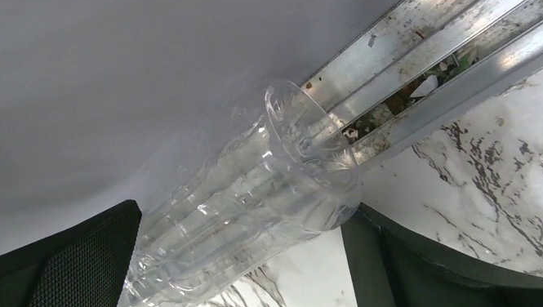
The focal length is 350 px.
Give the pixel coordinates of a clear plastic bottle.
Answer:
(251, 179)

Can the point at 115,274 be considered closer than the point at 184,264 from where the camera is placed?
Yes

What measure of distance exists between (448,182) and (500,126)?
0.084 ft

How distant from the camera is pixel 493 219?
0.432 feet

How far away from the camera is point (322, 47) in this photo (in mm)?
131

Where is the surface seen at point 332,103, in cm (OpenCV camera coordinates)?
(2.4, -2.0, 14.3)

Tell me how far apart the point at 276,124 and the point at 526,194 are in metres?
0.091

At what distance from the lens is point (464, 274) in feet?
0.240

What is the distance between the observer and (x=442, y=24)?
4.77 inches

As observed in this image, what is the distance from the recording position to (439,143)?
131 millimetres

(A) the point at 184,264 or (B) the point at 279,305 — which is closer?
(A) the point at 184,264

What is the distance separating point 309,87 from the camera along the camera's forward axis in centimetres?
14.5

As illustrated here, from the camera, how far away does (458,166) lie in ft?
0.431

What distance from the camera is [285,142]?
0.134m

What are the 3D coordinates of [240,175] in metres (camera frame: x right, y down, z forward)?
(-0.013, 0.009, 0.142)

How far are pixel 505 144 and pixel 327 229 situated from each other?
7.0 cm

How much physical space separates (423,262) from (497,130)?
6.7 cm
